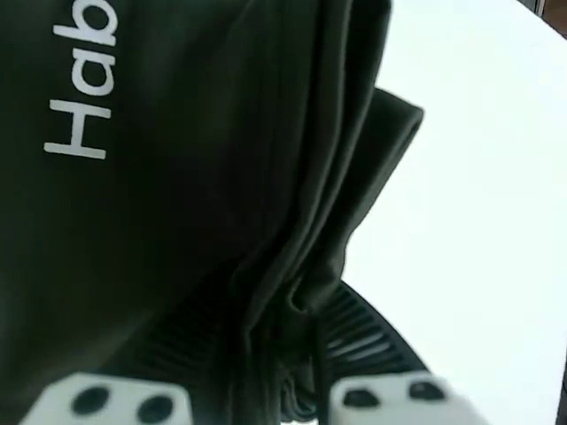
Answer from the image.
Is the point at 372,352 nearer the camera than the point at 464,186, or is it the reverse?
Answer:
The point at 372,352.
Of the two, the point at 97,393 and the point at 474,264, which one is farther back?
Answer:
The point at 474,264.
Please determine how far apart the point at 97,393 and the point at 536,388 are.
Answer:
Approximately 31.4 cm.
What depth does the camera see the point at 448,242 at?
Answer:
Approximately 25.2 cm.
